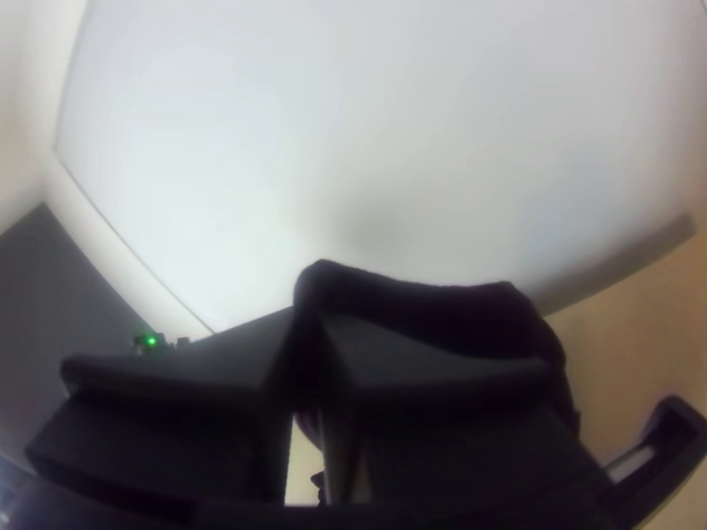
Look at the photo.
What's the z-distance of the spot at (397, 110) from the camera, in cm? -> About 54.4 centimeters.
Range to the spot at (271, 65), in cm? -> About 53.8 centimeters.
Let me know the depth of the spot at (461, 271). Give it in cm. -> About 74.5 centimeters.
distance from the spot at (508, 14) to the spot at (410, 188), in cm? -> About 38.0 centimeters.
I'd like the distance from the camera to the spot at (260, 24). Give it in cm. -> About 48.2 centimeters.
am i right that the spot at (410, 188) is further from camera than the spot at (508, 14)
Reply YES or NO. -> YES.
Length of the straight line joining the spot at (271, 65) and the spot at (397, 110), in cm? -> About 25.2 centimeters.
